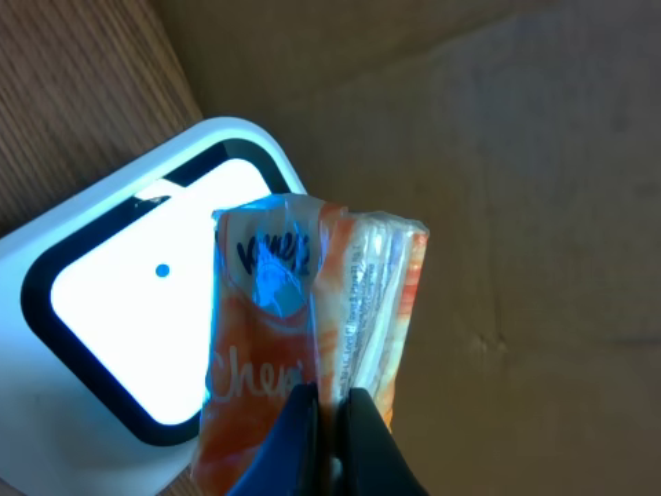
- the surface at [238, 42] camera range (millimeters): 223
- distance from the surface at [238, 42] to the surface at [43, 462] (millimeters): 193
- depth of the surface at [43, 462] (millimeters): 123
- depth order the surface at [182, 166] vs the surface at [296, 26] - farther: surface at [296, 26]
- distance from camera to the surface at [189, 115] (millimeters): 236
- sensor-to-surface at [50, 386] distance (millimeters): 115
